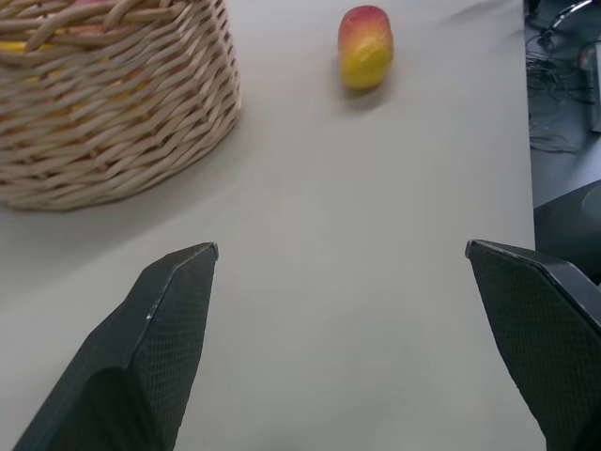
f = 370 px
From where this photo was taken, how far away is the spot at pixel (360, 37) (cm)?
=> 28.5 cm
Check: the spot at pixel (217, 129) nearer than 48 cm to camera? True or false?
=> true
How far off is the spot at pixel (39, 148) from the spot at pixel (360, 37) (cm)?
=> 23.1 cm
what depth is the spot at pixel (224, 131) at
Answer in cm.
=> 25.8 cm
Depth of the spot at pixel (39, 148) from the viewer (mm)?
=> 193 mm
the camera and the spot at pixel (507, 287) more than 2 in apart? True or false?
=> true
